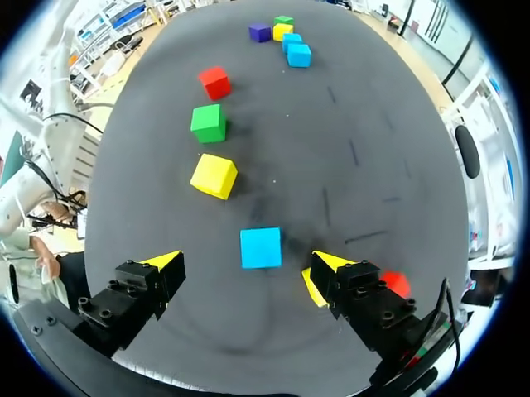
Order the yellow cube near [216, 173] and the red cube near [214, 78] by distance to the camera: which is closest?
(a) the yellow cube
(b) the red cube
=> (a)
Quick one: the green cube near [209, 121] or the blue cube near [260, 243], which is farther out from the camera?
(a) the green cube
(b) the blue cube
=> (a)
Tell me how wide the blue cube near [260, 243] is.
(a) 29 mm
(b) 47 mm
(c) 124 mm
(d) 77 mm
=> (a)
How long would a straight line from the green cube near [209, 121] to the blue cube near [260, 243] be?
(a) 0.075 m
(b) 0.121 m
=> (b)
